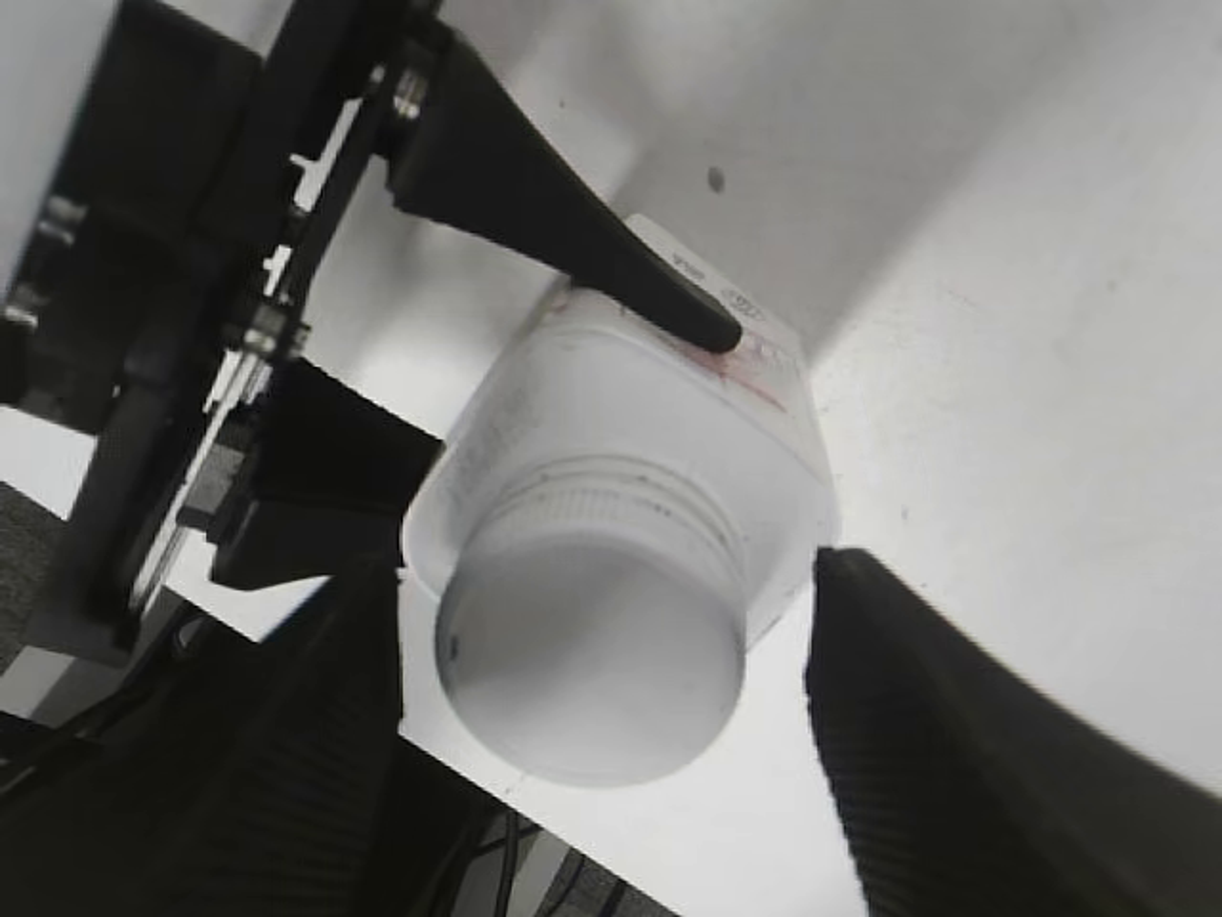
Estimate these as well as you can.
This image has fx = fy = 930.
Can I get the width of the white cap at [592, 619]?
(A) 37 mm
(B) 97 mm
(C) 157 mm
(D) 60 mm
A
